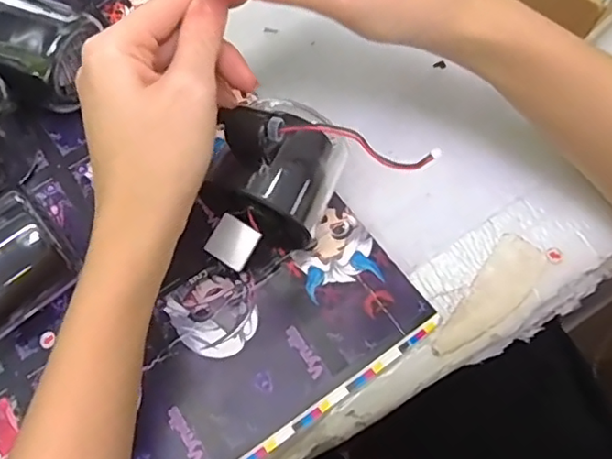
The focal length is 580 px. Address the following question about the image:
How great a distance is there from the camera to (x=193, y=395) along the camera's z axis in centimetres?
27.7

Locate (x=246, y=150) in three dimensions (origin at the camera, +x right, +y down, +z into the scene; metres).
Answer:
(-0.027, -0.036, 0.257)

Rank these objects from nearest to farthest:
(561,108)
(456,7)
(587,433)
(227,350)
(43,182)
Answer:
(456,7)
(561,108)
(227,350)
(43,182)
(587,433)

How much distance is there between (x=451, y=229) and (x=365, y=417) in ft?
0.333

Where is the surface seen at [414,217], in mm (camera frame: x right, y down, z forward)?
(55, -7, 309)

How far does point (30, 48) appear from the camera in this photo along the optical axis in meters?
0.290

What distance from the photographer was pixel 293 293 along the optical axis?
0.966 ft

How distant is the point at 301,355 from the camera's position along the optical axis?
28.4 cm

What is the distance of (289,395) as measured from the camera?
0.912ft

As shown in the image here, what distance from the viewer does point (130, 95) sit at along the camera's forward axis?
20.6cm

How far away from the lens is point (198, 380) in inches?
11.00

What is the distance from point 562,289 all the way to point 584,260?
0.060ft

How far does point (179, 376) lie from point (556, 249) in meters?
0.195

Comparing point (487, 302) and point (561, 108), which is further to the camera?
point (487, 302)

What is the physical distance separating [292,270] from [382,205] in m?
0.059

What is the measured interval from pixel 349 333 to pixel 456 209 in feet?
0.284

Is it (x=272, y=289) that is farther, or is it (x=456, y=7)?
(x=272, y=289)

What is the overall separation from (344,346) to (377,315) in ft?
0.071

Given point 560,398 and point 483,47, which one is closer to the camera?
point 483,47

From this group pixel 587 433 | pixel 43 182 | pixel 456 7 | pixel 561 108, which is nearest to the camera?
pixel 456 7

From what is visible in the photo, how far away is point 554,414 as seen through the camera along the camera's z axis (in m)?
0.551

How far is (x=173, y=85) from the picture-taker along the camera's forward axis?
204mm

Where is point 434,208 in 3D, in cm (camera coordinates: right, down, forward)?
(6.5, -1.2, 31.1)
